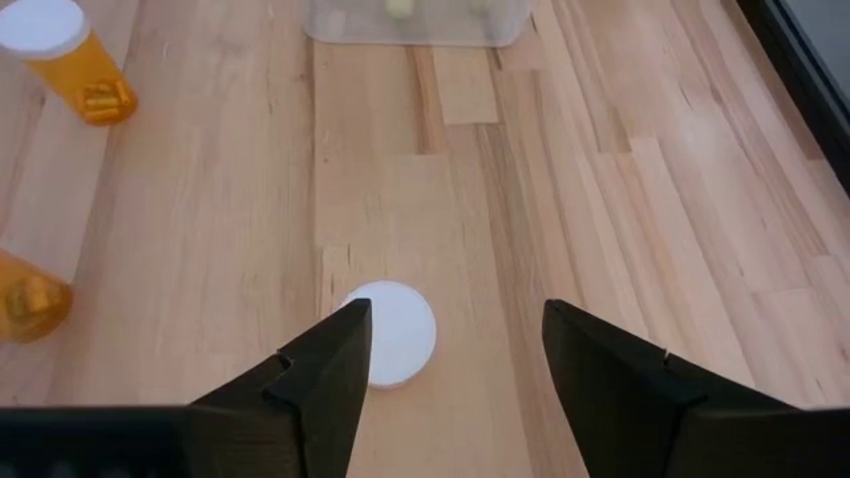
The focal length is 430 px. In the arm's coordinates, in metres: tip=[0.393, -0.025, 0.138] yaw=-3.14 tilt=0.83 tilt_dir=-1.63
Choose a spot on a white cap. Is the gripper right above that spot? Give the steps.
White cap: pixel (403, 316)
Where the gripper would land: (423, 394)
Error right in the image ≈ -0.013 m
Error up in the image ≈ 0.023 m
Image right, in the arm's axes = (cos(yaw), sin(yaw)) = (cos(-3.14), sin(-3.14)) = (-1.000, -0.002)
Image up, in the arm's axes = (-sin(yaw), cos(yaw)) = (0.002, -1.000)
Move = error right × image right + error up × image up = -0.013 × (-1.000, -0.002) + 0.023 × (0.002, -1.000) = (0.013, -0.023) m
Target = tip + move = (0.393, -0.025) + (0.013, -0.023) = (0.406, -0.048) m
Distance to move = √(0.013² + (-0.023)²) = 0.026 m
Lined up (within 0.02 m)? 0.026 ≥ 0.02, so no
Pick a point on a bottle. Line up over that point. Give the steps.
Bottle: pixel (48, 37)
Where the gripper would land: (423, 394)
Error right in the image ≈ -0.213 m
Error up in the image ≈ 0.175 m
Image right, in the arm's axes = (cos(yaw), sin(yaw)) = (cos(-3.14), sin(-3.14)) = (-1.000, -0.002)
Image up, in the arm's axes = (-sin(yaw), cos(yaw)) = (0.002, -1.000)
Move = error right × image right + error up × image up = -0.213 × (-1.000, -0.002) + 0.175 × (0.002, -1.000) = (0.213, -0.175) m
Target = tip + move = (0.393, -0.025) + (0.213, -0.175) = (0.606, -0.200) m
Distance to move = √(0.213² + (-0.175)²) = 0.276 m
Lined up to begin with (within 0.02 m)? 0.276 ≥ 0.02, so no
